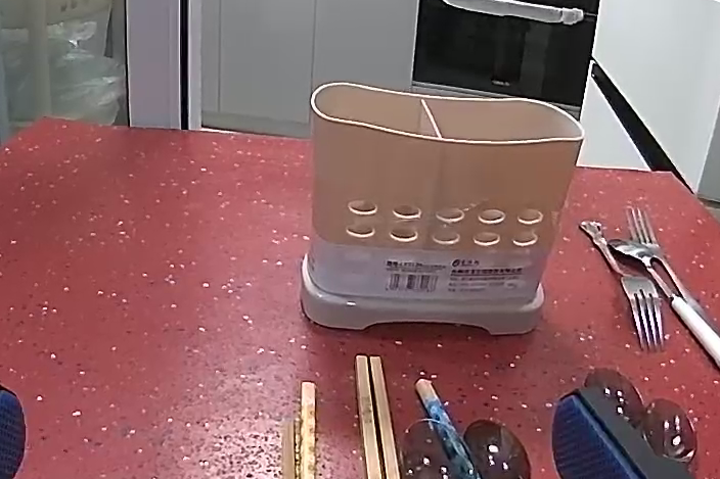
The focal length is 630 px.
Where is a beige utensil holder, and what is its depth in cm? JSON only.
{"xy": [440, 197], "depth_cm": 33.3}
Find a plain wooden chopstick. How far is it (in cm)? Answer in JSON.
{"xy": [377, 373], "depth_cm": 33.3}
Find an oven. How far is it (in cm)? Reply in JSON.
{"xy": [502, 22], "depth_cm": 182.9}
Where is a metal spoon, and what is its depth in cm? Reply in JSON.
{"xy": [496, 451], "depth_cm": 28.1}
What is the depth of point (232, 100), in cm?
223.4
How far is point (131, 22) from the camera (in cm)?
66.7
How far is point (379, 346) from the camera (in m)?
0.360
